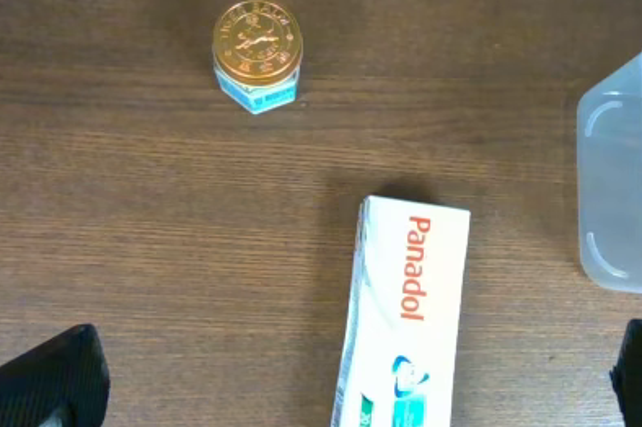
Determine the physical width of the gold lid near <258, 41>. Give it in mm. 39 millimetres
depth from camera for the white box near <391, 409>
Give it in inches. 9.0 inches
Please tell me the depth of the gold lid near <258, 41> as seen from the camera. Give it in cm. 23.5 centimetres
